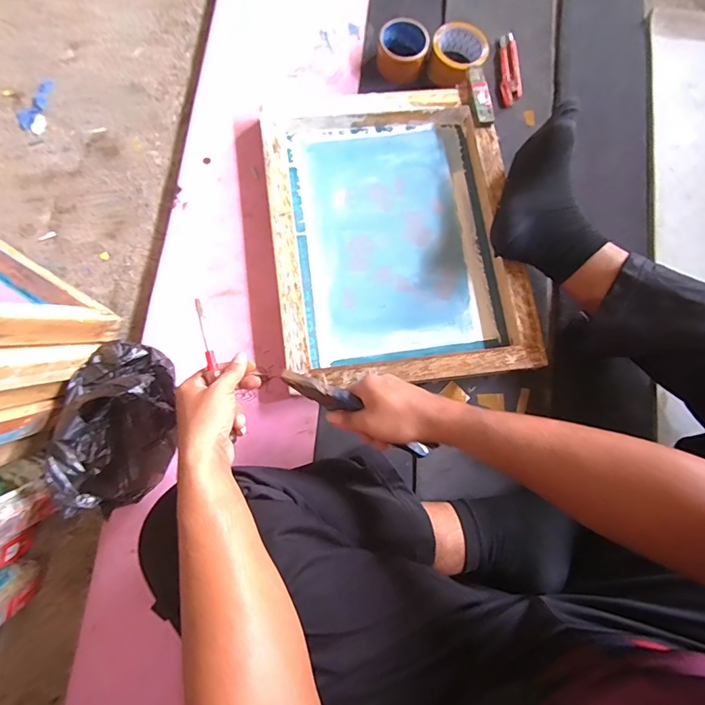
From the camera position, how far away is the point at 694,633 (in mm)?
408

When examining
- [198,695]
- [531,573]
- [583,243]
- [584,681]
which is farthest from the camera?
[583,243]

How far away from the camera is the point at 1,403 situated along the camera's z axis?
0.479 metres

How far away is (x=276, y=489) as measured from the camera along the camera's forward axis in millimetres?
460

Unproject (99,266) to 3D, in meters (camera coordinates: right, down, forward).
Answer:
(-0.393, -0.134, 0.647)

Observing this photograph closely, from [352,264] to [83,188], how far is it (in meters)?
0.452

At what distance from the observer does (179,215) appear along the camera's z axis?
2.121 feet

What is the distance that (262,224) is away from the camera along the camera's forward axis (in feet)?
2.120

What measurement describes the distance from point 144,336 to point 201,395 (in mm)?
219

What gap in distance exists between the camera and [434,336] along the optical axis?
63.6 centimetres

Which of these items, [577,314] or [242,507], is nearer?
[242,507]

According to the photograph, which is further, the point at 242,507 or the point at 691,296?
the point at 691,296

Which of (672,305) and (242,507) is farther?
(672,305)

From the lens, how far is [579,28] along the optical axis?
2.527 feet

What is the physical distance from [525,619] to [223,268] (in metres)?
0.587

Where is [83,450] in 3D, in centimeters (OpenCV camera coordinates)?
(-35.0, 12.8, 54.1)

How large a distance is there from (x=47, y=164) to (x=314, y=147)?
0.433 m

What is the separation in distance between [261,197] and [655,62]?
2.455ft

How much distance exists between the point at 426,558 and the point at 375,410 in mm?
201

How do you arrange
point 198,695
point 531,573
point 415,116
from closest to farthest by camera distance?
point 198,695
point 531,573
point 415,116

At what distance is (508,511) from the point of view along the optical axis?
529 mm

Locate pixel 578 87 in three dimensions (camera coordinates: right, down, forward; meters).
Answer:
(0.429, -0.503, 0.789)

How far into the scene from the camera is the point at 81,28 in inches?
28.30
